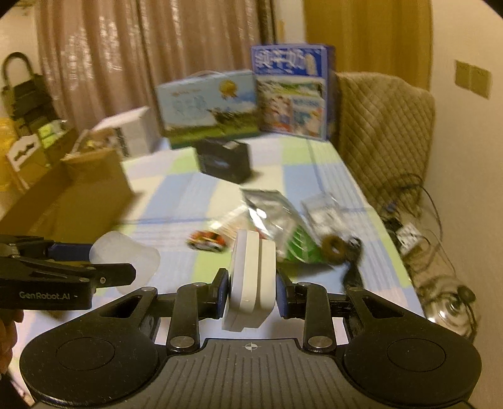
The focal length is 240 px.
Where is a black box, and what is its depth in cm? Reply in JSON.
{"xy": [224, 159], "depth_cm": 47.0}
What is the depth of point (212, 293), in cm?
9.5
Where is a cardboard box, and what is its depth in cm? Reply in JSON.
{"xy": [215, 104], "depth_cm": 59.1}
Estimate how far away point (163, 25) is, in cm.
105.3
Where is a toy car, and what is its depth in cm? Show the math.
Pixel: (207, 240)
Edges: (205, 250), (208, 231)
Apparent size = sqrt((208 - 205)^2 + (250 - 231)^2) = 19 px
Physical size: about 3.0 cm
Distance from the camera = focal length * physical size / apparent size = 240 * 3.0 / 19 = 37.9 cm
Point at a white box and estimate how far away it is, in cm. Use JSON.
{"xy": [137, 130], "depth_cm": 60.3}
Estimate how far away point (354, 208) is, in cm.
40.0
